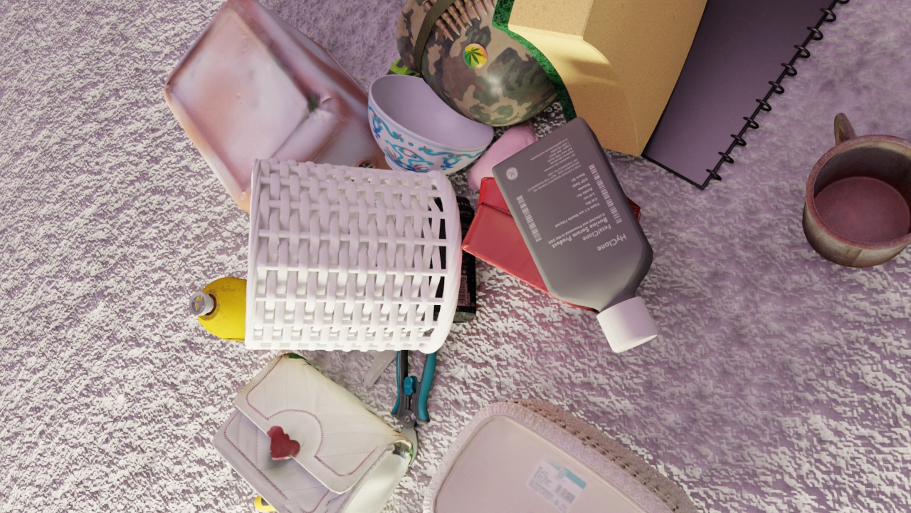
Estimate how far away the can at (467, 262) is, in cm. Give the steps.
Edge pixels: (457, 195), (457, 323)
Actual span across the view ≈ 14.1 cm
Apparent span = 323 - 195 = 128 px
Focal length ≈ 650 px
Depth = focal length × actual span / apparent span = 650 × 14.1 / 128 = 71.6 cm
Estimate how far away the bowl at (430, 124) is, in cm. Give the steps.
Edge pixels: (371, 127), (493, 128)
Actual span across the view ≈ 13.7 cm
Apparent span = √((493 - 371)² + (128 - 127)²) = 122 px
Depth = focal length × actual span / apparent span = 650 × 13.7 / 122 = 73.0 cm
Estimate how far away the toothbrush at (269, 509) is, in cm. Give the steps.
Edge pixels: (253, 507), (387, 500)
Actual span across the view ≈ 15.7 cm
Apparent span = √((387 - 253)² + (507 - 500)²) = 134 px
Depth = focal length × actual span / apparent span = 650 × 15.7 / 134 = 76.2 cm
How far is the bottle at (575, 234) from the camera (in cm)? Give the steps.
Edge pixels: (536, 141), (639, 345)
Actual span across the view ≈ 17.8 cm
Apparent span = √((639 - 536)² + (345 - 141)²) = 229 px
Depth = focal length × actual span / apparent span = 650 × 17.8 / 229 = 50.5 cm
